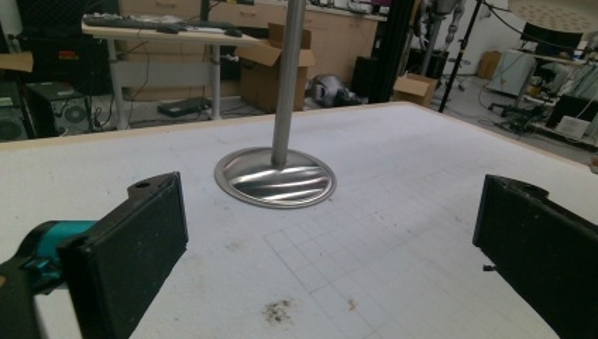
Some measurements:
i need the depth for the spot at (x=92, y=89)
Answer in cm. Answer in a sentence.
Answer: The z-distance from the camera to the spot at (x=92, y=89) is 233.4 centimeters.
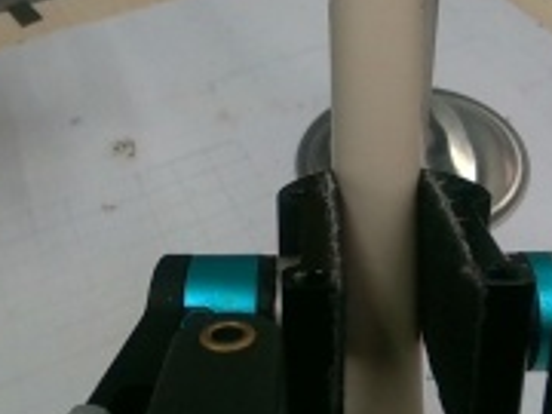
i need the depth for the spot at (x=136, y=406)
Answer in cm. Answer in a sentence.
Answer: The z-distance from the camera to the spot at (x=136, y=406) is 7.2 centimeters.
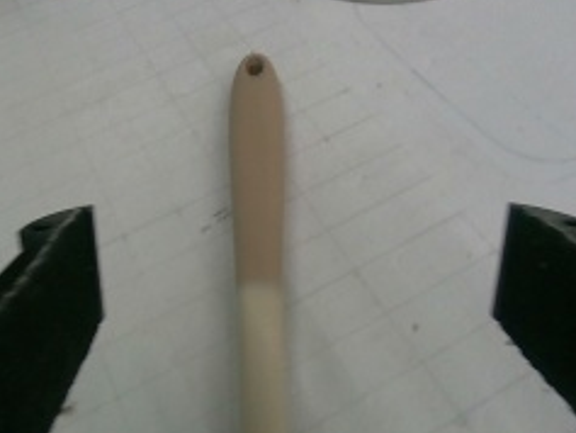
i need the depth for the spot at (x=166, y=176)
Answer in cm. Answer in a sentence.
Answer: The z-distance from the camera to the spot at (x=166, y=176) is 22.1 centimeters.
